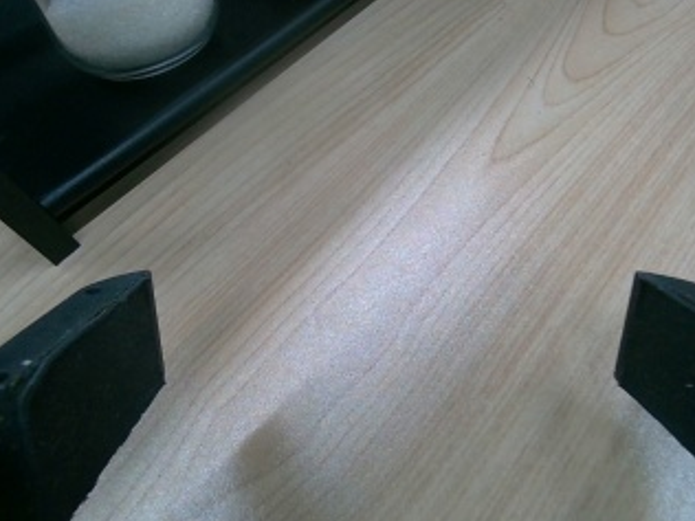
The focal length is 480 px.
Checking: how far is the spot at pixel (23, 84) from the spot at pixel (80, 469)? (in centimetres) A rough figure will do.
Around 19 centimetres
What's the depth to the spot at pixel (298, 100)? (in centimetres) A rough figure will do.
Around 18 centimetres
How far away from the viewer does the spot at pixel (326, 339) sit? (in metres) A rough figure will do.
Around 0.12 metres
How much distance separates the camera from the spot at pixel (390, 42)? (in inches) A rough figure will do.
Around 8 inches
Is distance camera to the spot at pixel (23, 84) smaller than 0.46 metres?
Yep
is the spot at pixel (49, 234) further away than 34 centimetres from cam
Nope
